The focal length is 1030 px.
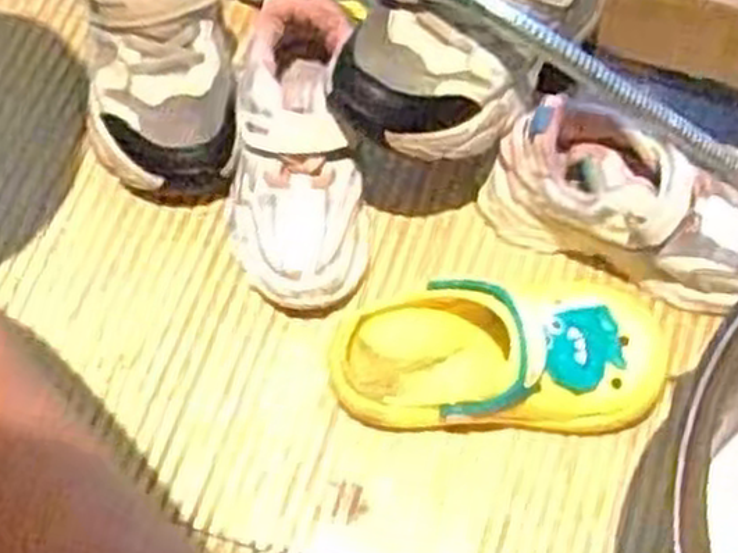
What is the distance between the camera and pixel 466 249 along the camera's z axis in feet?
2.008

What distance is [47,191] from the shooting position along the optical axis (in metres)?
0.630

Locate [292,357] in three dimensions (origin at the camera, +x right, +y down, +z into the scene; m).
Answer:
(-0.042, 0.045, 0.575)

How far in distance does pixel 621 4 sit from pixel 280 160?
27.2cm

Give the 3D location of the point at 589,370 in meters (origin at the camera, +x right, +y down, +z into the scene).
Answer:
(0.112, 0.048, 0.519)

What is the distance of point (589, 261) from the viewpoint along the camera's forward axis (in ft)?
1.923

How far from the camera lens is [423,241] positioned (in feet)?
2.013

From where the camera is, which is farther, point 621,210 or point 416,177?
point 416,177

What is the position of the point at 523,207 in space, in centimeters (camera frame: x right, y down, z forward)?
(8.6, -3.8, 57.7)

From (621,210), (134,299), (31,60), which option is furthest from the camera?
(31,60)

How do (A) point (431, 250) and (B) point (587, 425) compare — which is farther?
(A) point (431, 250)

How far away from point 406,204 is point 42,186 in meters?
0.217

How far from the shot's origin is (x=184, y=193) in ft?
1.960

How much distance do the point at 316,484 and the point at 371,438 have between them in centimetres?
3.9

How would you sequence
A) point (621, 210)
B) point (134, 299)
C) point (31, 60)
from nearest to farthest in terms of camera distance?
point (621, 210) → point (134, 299) → point (31, 60)

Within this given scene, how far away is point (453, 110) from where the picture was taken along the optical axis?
0.523 m

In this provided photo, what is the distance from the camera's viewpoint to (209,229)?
61.0 cm

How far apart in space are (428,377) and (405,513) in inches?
2.85

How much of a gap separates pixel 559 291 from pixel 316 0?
0.667 feet

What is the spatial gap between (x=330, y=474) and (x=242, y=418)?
55mm

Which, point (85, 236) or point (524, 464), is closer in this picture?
point (524, 464)

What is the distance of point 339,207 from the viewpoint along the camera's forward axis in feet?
1.842

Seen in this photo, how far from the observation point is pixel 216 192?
1.962 ft
